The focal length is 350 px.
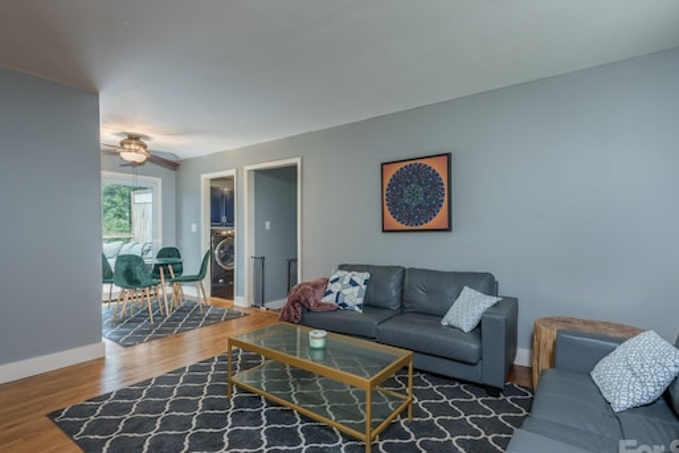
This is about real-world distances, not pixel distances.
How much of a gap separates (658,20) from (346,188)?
2773 mm

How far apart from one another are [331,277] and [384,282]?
569mm

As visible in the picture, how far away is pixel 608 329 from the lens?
237cm

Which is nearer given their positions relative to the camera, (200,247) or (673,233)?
(673,233)

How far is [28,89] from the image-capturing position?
2725 mm

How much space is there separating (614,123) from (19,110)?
4541 mm

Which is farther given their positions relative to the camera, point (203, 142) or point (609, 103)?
point (203, 142)

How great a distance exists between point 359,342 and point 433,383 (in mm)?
733

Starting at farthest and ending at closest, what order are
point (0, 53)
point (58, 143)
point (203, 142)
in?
point (203, 142)
point (58, 143)
point (0, 53)

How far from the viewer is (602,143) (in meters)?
2.66

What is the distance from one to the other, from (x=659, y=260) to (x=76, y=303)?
459 cm

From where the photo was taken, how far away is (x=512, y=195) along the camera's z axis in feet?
9.95

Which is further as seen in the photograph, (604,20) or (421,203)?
(421,203)

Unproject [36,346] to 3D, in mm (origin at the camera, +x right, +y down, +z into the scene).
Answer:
(-2459, 974, 2725)

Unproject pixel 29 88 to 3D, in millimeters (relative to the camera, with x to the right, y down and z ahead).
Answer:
(-2470, -1097, 2731)

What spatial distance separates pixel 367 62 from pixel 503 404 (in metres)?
2.58

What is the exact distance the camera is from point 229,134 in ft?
14.8

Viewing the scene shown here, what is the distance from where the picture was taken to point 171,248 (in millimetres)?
5295

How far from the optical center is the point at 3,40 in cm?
224

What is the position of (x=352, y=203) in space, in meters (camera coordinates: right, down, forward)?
(0.15, -0.26, 4.02)

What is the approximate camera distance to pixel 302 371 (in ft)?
8.50

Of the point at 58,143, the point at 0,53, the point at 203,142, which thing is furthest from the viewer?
the point at 203,142

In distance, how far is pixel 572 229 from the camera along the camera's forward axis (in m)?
2.76
